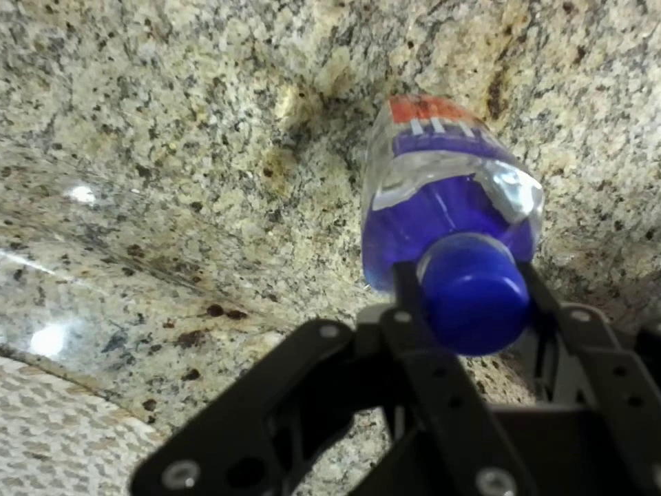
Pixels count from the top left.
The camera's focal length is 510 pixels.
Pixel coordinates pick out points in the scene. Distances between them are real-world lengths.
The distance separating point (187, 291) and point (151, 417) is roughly 8.0 centimetres.
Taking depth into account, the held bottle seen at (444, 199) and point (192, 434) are 11.4 centimetres apart.
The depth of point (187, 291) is 28.2 centimetres.
